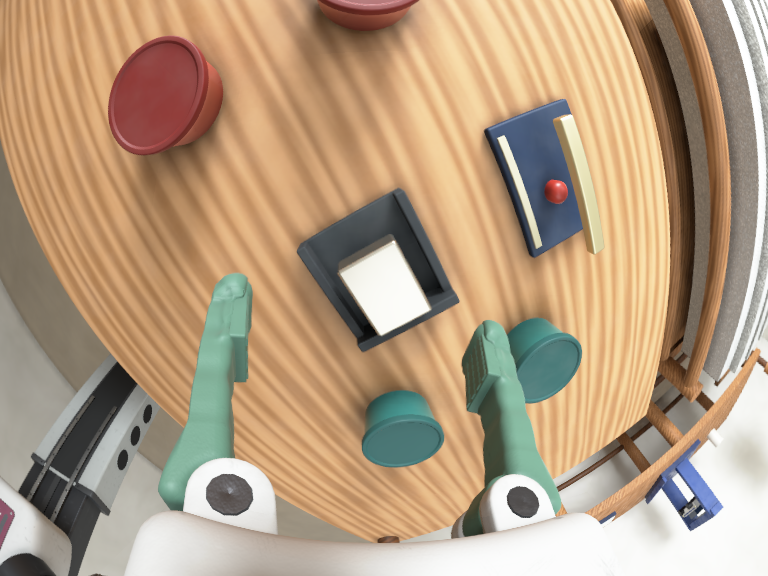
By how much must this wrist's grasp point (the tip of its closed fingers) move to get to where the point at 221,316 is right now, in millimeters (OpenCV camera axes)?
(-48, -7, -40)

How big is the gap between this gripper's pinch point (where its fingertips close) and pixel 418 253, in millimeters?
171

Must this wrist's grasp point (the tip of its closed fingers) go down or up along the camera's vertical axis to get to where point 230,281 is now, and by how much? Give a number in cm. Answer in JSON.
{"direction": "up", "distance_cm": 1.9}

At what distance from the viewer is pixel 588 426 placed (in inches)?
19.89

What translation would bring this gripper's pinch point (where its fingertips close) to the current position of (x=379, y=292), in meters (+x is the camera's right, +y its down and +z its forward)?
(0.005, -0.013, 0.120)

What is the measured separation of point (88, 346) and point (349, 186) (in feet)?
6.079

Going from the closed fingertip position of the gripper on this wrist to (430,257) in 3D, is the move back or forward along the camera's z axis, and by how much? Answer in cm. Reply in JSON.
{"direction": "forward", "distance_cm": 14.2}

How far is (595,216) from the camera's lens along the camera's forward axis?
234 millimetres

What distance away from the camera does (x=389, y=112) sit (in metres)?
0.241

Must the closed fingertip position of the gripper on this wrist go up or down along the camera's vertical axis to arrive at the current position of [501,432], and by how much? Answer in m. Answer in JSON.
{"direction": "down", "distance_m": 0.028}

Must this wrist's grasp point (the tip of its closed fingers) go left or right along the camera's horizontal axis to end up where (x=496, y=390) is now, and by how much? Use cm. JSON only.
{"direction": "right", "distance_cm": 5.0}

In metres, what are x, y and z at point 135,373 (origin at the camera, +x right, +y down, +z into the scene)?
(-0.366, 0.126, 0.325)

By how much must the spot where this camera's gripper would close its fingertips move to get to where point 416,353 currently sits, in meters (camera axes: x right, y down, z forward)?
(0.047, 0.061, 0.219)

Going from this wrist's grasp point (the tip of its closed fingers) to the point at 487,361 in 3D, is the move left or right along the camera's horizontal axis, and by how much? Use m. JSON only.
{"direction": "right", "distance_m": 0.049}

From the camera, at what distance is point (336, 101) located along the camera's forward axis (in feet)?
0.761

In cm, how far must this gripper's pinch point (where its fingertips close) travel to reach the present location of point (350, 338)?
20.5

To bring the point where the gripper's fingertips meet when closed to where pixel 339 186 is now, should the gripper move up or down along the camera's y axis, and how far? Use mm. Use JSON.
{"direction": "up", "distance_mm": 110}

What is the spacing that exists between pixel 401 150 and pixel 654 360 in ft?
2.204

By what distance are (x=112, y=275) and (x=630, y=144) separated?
677 millimetres

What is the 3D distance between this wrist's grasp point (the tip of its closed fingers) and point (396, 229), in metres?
0.164
